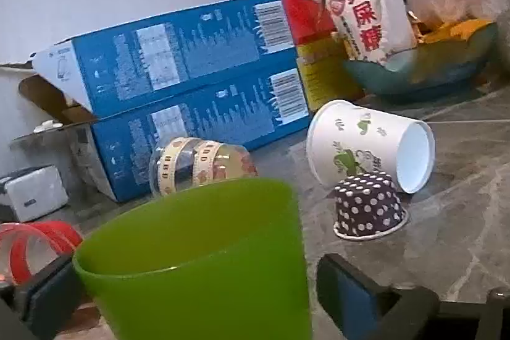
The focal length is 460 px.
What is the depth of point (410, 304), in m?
0.09
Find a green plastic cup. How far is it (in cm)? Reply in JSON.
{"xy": [197, 279], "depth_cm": 11.3}
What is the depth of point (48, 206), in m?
0.60
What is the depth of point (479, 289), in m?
0.17
